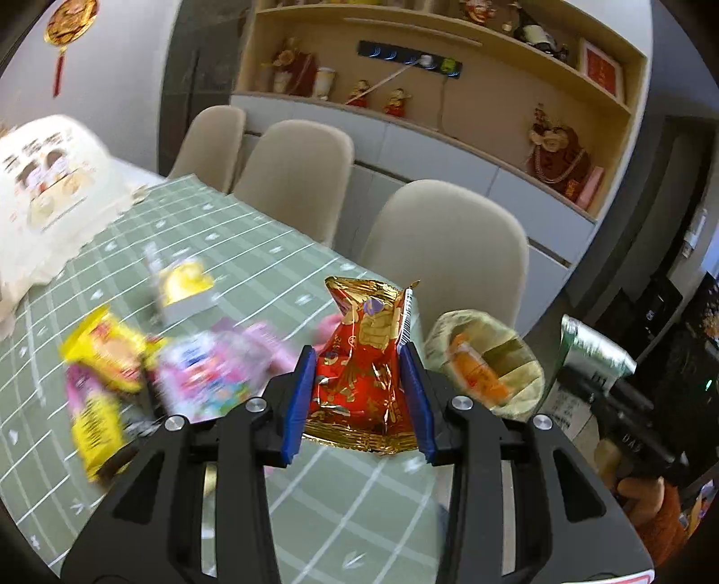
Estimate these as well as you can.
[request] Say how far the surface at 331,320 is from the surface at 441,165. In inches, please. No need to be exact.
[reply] About 32 in.
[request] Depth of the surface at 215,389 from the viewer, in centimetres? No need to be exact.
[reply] Somewhere near 18 cm.
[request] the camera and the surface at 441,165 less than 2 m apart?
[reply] yes
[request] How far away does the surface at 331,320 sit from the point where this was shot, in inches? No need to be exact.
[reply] Looks like 10 in.
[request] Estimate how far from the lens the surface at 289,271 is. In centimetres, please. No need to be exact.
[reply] Roughly 36 cm.
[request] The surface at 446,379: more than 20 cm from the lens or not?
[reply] no
